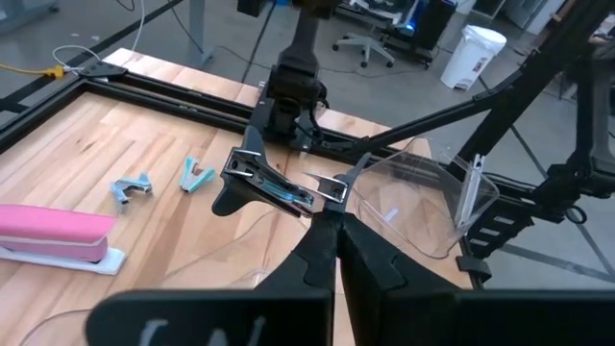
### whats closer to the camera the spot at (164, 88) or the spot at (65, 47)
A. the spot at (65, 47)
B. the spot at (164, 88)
B

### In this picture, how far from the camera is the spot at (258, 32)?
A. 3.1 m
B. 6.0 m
A

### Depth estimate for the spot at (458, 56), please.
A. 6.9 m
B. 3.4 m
B

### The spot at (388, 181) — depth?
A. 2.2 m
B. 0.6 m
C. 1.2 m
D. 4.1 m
B

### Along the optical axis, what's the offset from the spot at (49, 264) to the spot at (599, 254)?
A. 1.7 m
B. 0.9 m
A

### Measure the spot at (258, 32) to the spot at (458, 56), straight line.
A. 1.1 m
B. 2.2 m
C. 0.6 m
B

